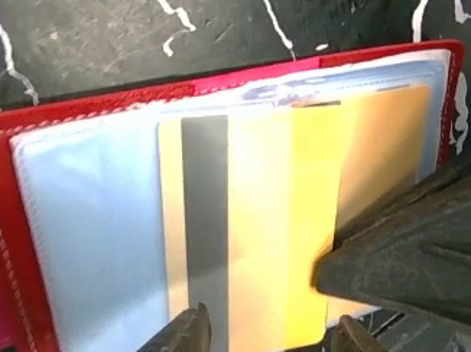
Is the gold card seen at 255,247 less than 5 centimetres from where the fingers end?
Answer:
Yes.
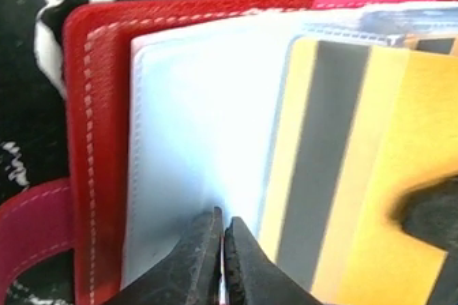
Is the gold card seen at 413,168 less than 2 centimetres from where the fingers end?
Answer:
No.
